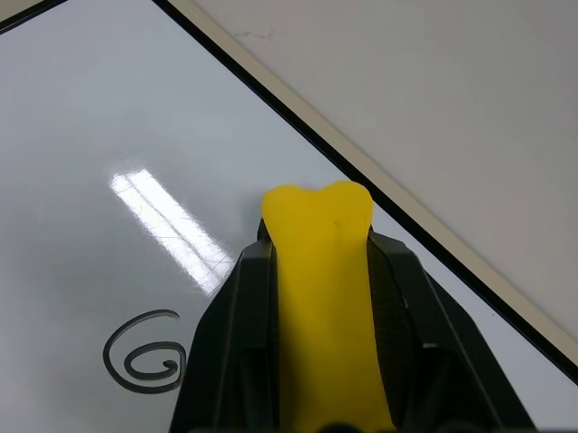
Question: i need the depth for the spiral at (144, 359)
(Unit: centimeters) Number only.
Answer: 9.8

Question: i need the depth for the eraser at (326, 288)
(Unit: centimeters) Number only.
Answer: 9.0

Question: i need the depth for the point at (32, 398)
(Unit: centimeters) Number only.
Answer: 9.2

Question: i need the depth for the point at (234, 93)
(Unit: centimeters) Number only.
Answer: 12.4

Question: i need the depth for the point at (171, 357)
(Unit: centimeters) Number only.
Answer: 9.9

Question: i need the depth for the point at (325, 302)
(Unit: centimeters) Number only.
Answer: 8.9

